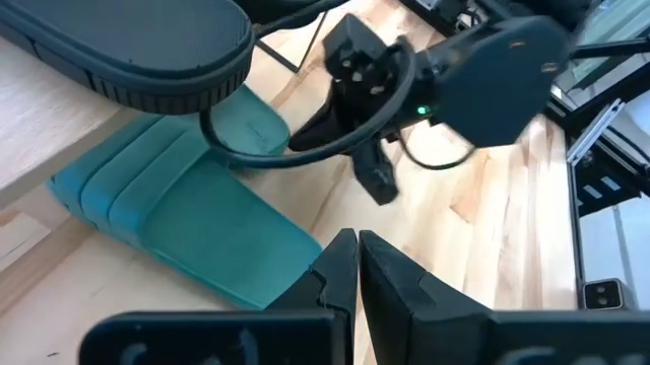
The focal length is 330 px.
1. Need depth of pixel column 225, row 302 from the camera.
9.6 inches
2. Give me the depth of pixel column 84, row 65.
5.0 inches
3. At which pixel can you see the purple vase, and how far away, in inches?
No purple vase in view, so I can't say.
4. Where in the image do you see the teal slides, and how far from the camera (in inches)?
column 183, row 213, 9.8 inches
